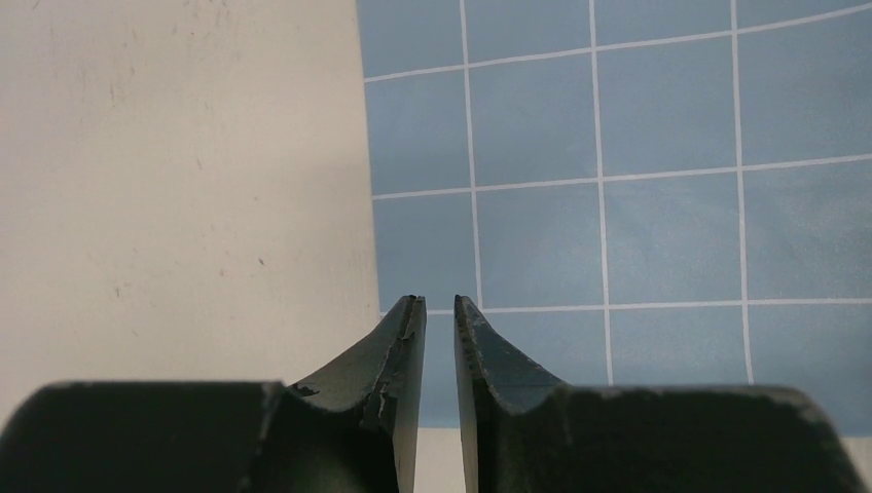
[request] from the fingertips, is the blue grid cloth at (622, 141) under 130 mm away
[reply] no
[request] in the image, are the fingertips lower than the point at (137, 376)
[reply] no
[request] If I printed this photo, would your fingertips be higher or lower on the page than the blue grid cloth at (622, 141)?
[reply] lower
